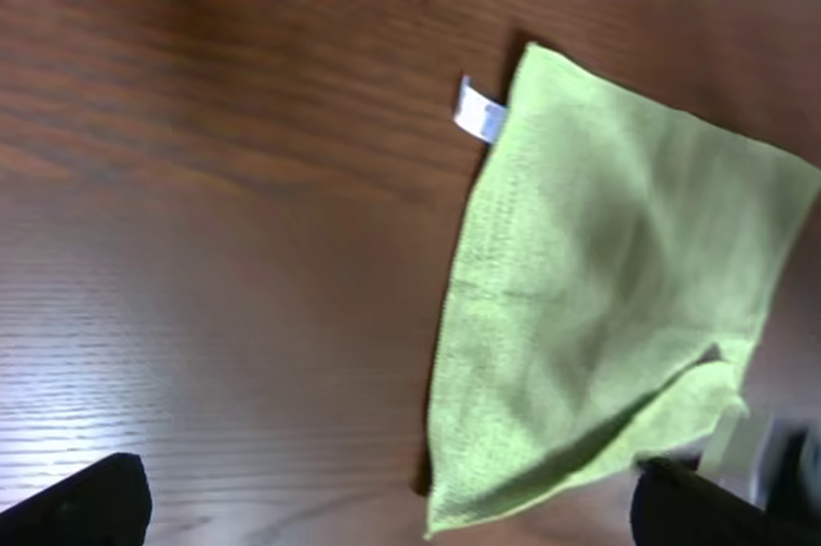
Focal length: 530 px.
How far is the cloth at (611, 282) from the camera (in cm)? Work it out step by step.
Real span ≈ 30.0 cm
Edge pixels: (528, 507), (676, 111)
Apparent span = √((676 − 528)² + (507 − 111)²) = 423 px
Distance = focal length × real span ÷ apparent span = 530 × 30.0 ÷ 423 = 37.6 cm
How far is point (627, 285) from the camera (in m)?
0.386
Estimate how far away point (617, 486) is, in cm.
42.8
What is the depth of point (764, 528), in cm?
6.6
